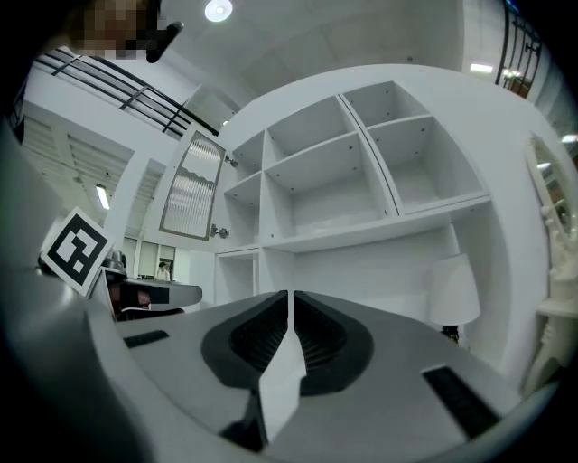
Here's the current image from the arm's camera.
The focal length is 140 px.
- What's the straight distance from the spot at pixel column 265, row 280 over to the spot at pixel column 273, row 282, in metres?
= 0.037
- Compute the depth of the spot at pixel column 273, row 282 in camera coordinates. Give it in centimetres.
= 46.4
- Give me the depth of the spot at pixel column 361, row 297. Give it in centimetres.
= 47.7
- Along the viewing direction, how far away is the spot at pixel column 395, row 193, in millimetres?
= 291
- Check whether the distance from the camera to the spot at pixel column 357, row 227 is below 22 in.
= Yes
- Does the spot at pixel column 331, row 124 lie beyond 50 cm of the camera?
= Yes
